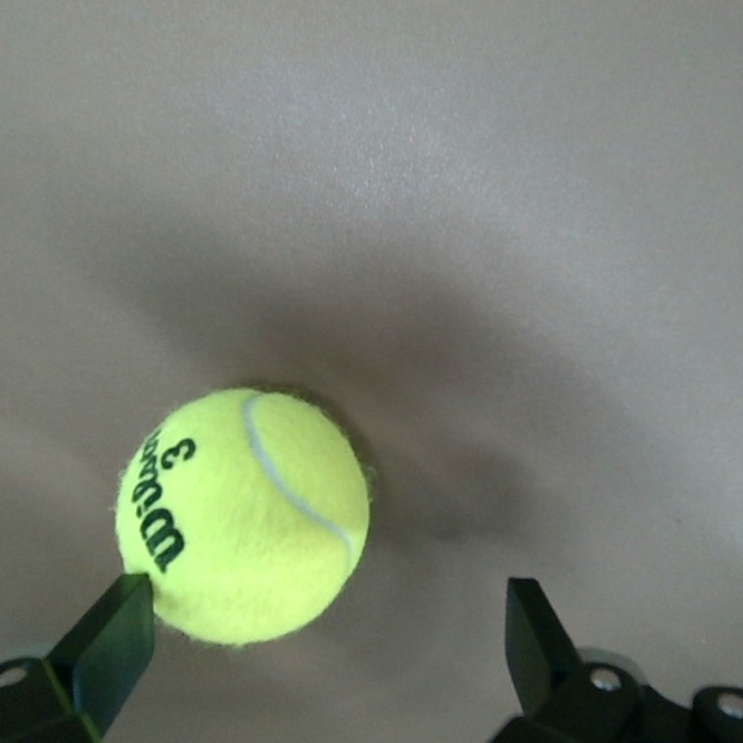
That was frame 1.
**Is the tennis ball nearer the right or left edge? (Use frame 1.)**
Left

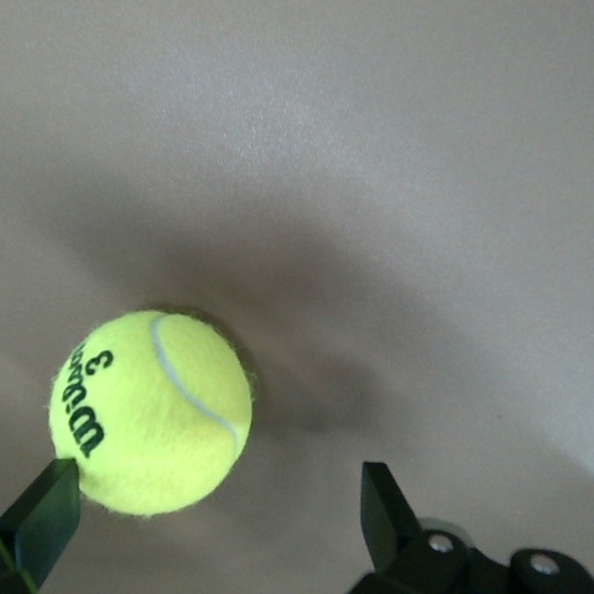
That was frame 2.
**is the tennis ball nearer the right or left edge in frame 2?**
Left

